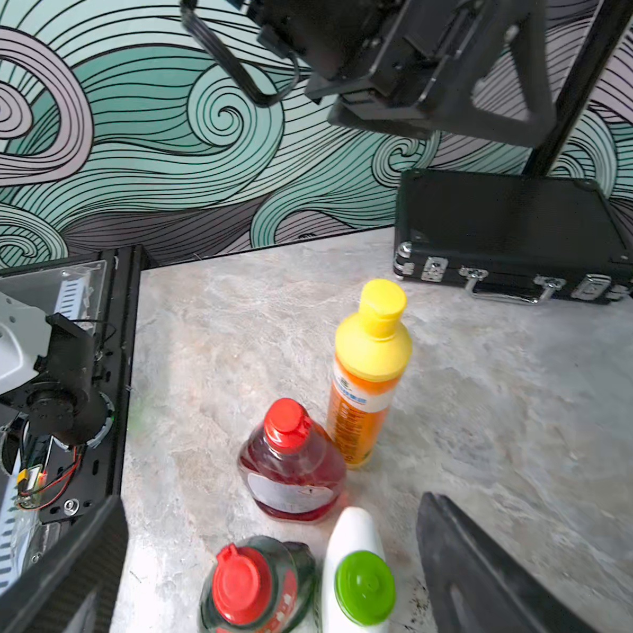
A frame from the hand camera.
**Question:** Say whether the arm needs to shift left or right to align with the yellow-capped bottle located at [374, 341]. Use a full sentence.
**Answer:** For alignment with the yellow-capped bottle located at [374, 341], the direction of travel is right.

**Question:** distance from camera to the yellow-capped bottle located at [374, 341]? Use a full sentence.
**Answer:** The yellow-capped bottle located at [374, 341] is at a depth of 23.6 cm.

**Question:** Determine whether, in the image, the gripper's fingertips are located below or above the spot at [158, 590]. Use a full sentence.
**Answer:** In the image, the gripper's fingertips are above the spot at [158, 590].

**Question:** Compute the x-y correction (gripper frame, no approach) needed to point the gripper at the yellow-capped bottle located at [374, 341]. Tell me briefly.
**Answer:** Move 7.0 cm to the right and 3.3 cm down.

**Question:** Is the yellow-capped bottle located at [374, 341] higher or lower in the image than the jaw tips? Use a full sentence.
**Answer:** The yellow-capped bottle located at [374, 341] is higher in the image.

